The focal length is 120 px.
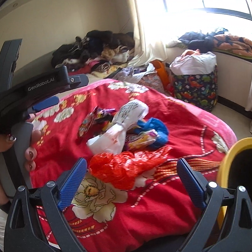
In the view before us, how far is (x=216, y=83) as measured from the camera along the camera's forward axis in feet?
3.01

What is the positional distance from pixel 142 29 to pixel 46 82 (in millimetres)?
1778

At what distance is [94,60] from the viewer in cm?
146.4

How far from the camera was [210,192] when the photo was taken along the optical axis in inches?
2.17

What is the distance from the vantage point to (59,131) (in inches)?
14.51

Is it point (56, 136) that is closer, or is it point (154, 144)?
point (154, 144)

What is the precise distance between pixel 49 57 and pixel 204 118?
7.481 ft

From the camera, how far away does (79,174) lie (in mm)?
93

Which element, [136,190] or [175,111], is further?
[175,111]

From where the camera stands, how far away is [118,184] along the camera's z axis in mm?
151

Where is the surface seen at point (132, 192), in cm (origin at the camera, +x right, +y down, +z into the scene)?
(0.9, 11.0, 17.5)

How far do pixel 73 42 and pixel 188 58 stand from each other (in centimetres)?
203.8

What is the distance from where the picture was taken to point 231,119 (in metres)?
0.89

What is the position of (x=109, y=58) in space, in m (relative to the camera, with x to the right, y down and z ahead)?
(-0.243, -0.965, 1.507)

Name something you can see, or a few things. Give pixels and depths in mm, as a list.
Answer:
- orange-red bag (124,168): 154 mm
- blue wad (162,132): 253 mm
- dinosaur-print hamper (196,87): 937 mm
- white bag (121,128): 236 mm

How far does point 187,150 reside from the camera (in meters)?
0.22

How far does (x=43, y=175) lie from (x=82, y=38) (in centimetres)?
244.4

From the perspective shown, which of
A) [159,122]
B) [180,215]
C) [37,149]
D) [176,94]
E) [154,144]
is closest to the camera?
[180,215]
